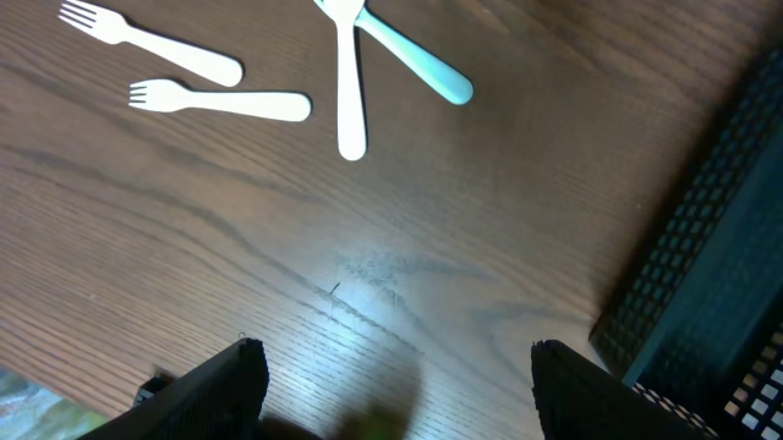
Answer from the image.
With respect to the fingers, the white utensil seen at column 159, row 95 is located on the left.
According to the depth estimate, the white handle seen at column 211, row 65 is 33 centimetres from the camera.
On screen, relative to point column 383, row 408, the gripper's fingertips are higher.
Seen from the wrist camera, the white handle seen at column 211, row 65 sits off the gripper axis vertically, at 4 centimetres up.
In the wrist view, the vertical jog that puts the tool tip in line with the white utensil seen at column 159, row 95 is 2 centimetres up.
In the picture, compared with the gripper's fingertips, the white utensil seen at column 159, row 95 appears higher.
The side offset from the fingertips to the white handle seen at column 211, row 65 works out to 15 centimetres to the left.
